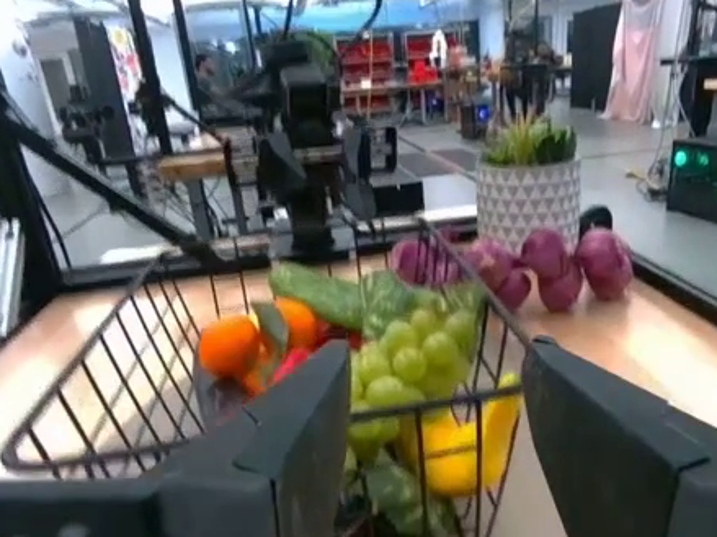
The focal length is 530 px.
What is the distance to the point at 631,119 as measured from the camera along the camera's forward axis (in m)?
5.084

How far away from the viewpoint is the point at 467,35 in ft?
17.016

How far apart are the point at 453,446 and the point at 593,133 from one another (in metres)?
5.972

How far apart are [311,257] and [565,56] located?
555.6 cm

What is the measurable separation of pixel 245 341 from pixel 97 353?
26.7cm

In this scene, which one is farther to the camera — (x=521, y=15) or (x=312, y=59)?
(x=521, y=15)

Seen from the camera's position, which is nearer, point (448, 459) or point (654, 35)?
point (448, 459)

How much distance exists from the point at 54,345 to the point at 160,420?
241 millimetres

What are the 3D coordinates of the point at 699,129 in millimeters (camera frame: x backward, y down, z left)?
(-4054, -1122, -2758)

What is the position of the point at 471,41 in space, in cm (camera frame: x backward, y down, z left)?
(-520.4, -226.2, -113.0)

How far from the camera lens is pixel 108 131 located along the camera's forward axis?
207.6 cm

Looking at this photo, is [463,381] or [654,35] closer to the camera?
[463,381]

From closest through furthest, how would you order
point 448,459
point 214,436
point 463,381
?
point 214,436
point 448,459
point 463,381

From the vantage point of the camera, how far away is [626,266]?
511 millimetres

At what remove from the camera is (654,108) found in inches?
193.02

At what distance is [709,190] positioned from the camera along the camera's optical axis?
3.768 meters

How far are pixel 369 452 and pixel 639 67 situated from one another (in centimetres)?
577.8

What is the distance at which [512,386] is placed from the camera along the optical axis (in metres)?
0.210

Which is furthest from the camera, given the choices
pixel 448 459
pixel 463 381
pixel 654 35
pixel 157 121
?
pixel 654 35

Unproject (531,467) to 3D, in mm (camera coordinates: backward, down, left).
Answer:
(-336, 131, -114)

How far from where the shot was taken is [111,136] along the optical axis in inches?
82.23

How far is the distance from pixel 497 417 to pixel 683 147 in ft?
14.931

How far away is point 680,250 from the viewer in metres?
3.157
